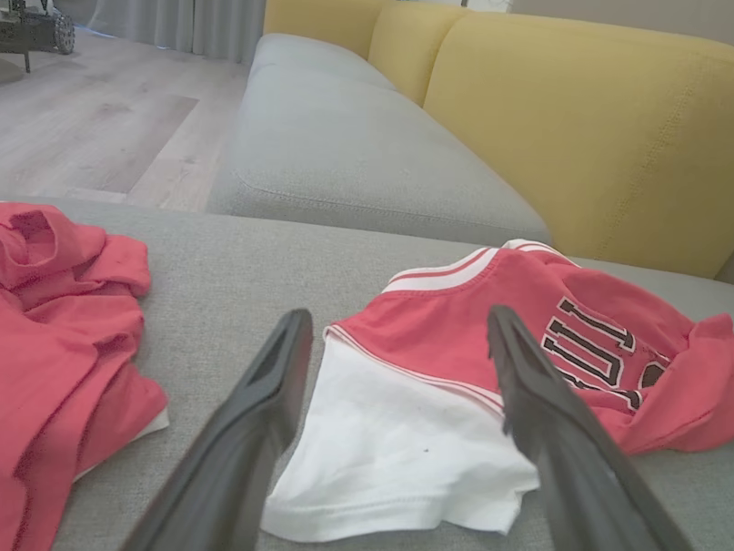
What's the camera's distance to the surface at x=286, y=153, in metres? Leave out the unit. 0.697
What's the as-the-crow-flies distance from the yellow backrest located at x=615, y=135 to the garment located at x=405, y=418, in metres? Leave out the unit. 0.667
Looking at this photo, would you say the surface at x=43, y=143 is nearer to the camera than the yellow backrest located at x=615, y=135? no
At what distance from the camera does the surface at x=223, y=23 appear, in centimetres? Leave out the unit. 330.3
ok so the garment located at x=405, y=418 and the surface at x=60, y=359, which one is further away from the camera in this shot garment located at x=405, y=418
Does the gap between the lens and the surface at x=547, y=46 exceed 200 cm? no
